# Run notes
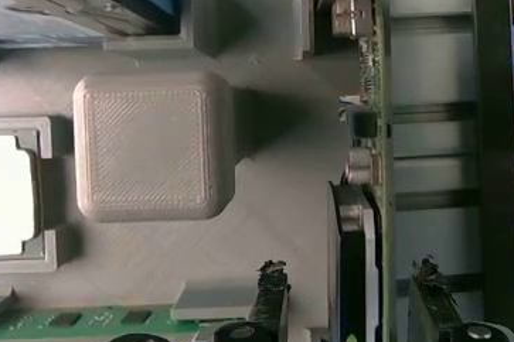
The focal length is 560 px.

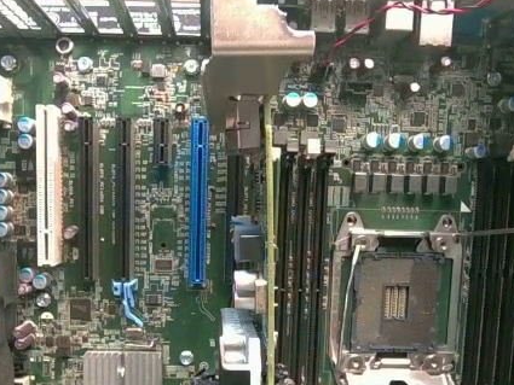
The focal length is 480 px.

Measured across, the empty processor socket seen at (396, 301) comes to 51 millimetres.
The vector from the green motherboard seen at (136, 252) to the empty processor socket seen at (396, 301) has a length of 154 millimetres.
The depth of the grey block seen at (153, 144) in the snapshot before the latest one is 105 millimetres.
